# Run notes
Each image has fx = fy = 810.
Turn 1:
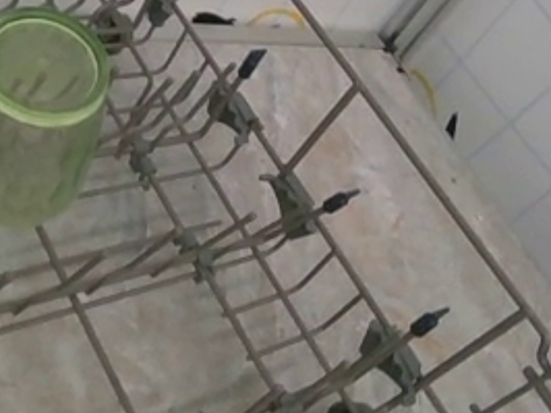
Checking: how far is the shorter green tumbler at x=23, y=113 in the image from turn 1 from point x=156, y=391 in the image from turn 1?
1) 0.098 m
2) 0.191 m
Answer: 2
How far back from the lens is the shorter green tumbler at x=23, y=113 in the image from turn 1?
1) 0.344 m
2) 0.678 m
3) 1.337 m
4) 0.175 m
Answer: 1
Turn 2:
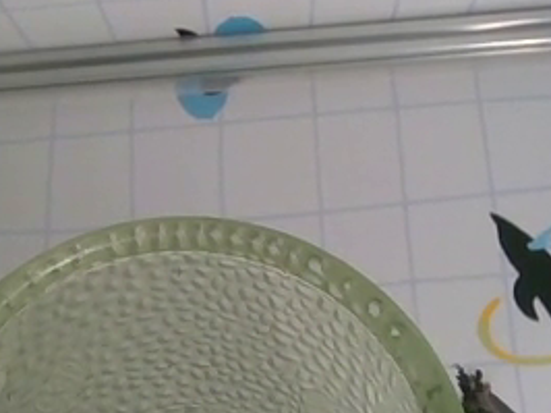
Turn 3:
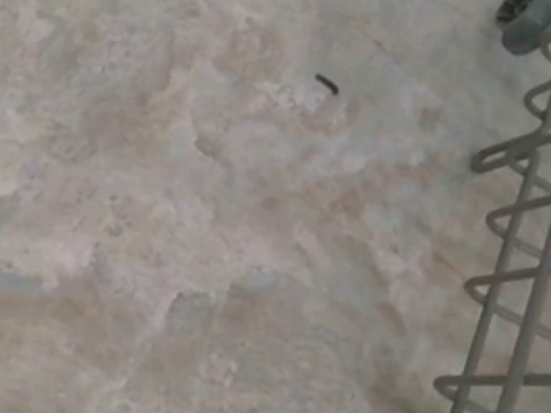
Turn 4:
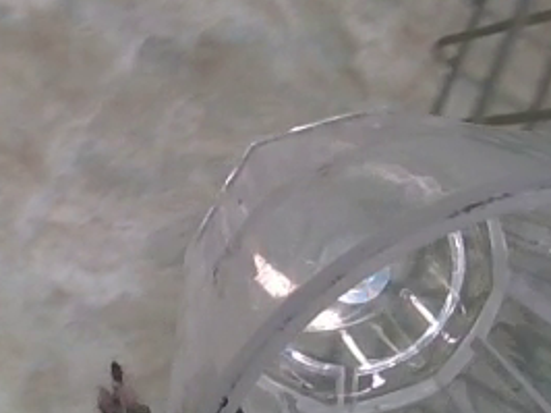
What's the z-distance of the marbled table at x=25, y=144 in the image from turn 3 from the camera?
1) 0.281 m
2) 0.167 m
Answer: 1
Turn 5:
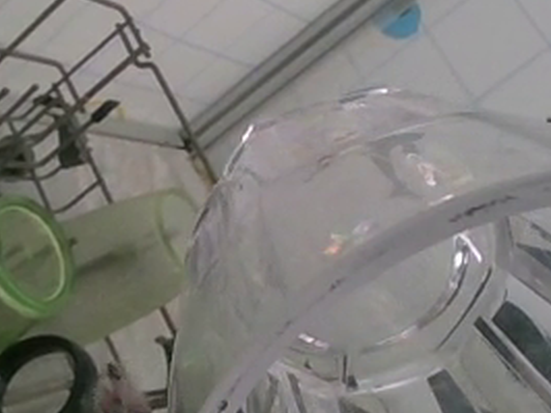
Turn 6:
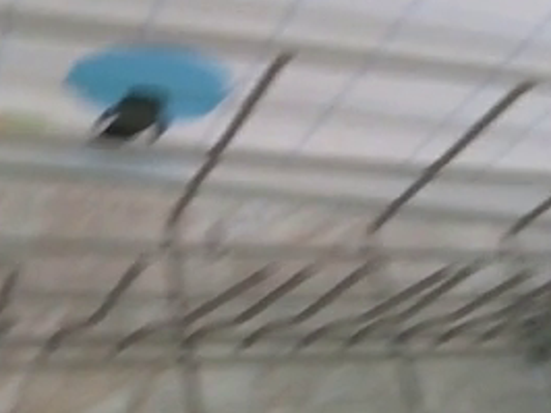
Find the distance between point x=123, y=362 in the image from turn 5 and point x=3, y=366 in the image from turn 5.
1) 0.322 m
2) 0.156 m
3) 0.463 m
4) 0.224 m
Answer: 4
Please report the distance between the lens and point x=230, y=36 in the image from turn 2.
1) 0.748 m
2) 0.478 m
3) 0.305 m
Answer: 1
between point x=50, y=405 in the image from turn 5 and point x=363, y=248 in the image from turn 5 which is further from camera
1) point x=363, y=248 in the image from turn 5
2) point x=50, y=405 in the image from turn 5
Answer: 2
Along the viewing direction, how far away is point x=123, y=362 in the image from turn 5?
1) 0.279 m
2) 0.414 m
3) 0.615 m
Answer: 3
